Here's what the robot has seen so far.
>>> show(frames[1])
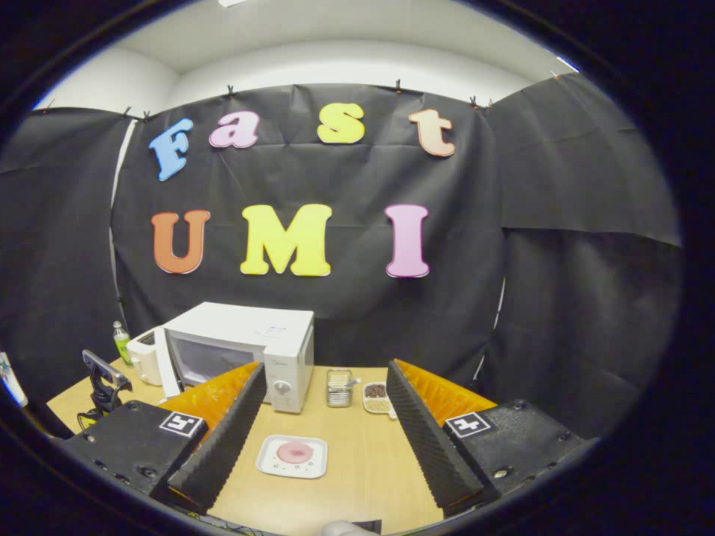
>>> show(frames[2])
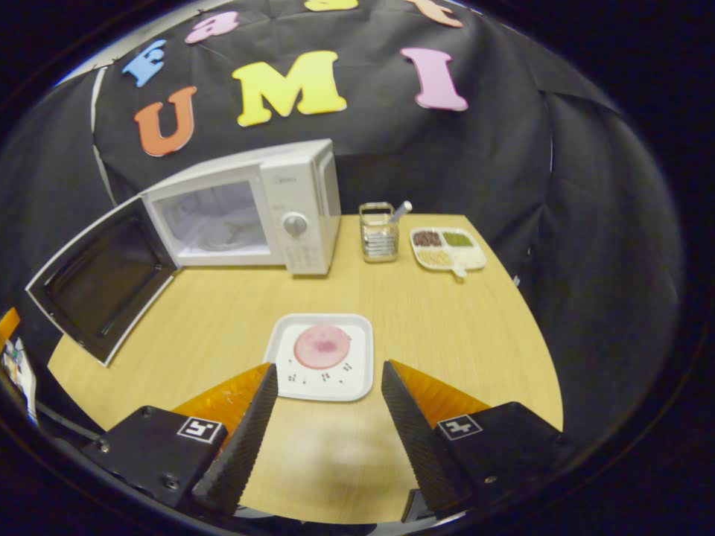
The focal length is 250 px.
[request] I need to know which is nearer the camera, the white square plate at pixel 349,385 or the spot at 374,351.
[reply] The white square plate at pixel 349,385
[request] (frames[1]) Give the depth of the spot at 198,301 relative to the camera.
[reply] 82.9 centimetres
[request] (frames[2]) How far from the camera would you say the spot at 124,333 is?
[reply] 28.6 centimetres
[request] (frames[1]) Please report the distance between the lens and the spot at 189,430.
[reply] 4.4 centimetres
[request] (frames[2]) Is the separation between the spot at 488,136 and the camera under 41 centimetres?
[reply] No
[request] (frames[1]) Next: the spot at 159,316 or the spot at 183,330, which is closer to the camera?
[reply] The spot at 183,330
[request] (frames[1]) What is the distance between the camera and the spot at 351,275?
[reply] 88.0 centimetres
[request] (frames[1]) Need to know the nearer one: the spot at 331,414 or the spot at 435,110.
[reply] The spot at 331,414
